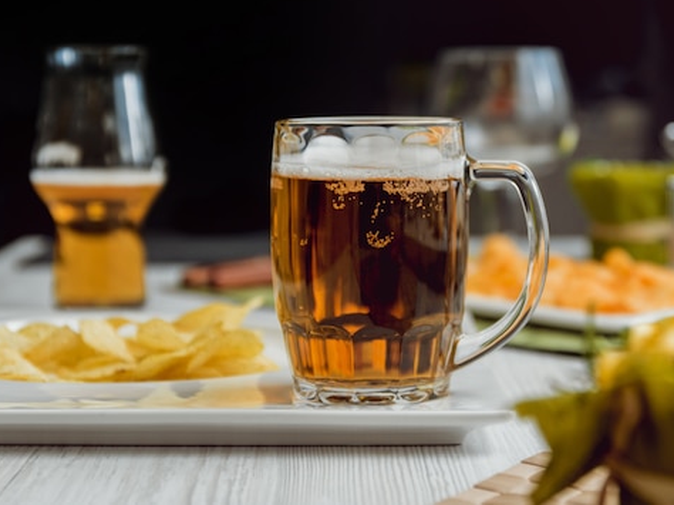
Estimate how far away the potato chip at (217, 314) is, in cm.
93.4
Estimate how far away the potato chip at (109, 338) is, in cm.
86.8
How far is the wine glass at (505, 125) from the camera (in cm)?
153.9
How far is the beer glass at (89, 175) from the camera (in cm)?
119.0
